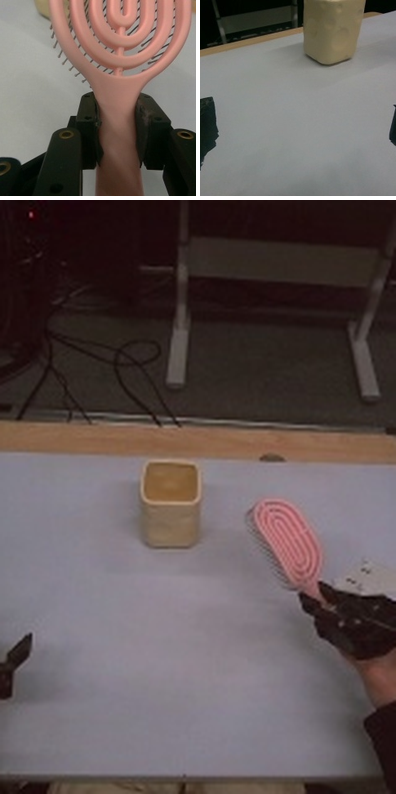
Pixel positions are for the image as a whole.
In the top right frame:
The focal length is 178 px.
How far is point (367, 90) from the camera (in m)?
0.272
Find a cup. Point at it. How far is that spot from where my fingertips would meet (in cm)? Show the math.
Where the fingertips would meet: at (302, 108), depth: about 11.2 cm
Cup: at (331, 29), depth: about 28.4 cm
Ahead = object depth - fingertip depth = 28.4 - 11.2 = 17.2 cm
Right of the fingertips: about 6.3 cm
Down from the fingertips: about -11.8 cm
Straight-line distance = sqrt(ahead^2 + right^2 + down^2) = sqrt(17.2^2 + 6.3^2 + (-11.8)^2) = 21.8 cm
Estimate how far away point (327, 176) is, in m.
0.169
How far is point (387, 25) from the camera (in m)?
0.498
